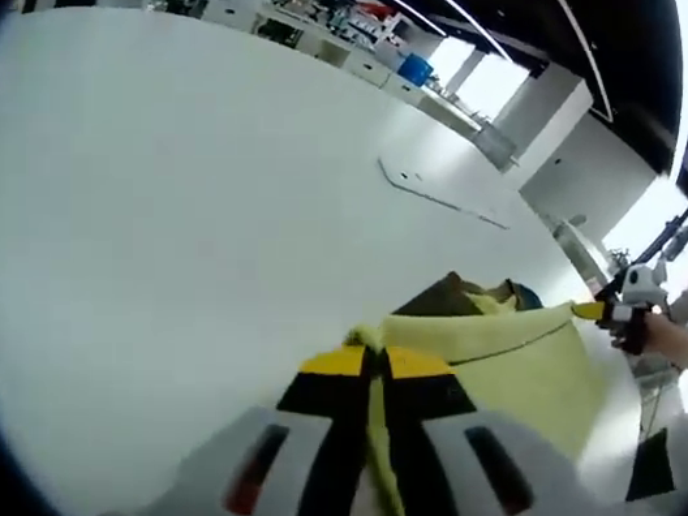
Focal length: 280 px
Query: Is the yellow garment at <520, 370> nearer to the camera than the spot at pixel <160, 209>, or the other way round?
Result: the spot at pixel <160, 209>
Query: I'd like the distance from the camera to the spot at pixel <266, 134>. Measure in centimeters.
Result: About 24.1 cm.
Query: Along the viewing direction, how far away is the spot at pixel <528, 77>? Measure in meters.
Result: The spot at pixel <528, 77> sits about 3.709 m away.
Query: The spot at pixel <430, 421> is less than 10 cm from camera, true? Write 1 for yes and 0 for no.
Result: 1
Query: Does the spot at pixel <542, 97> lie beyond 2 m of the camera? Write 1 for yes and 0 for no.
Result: 1
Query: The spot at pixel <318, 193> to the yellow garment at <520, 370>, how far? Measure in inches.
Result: Just about 8.7 in.
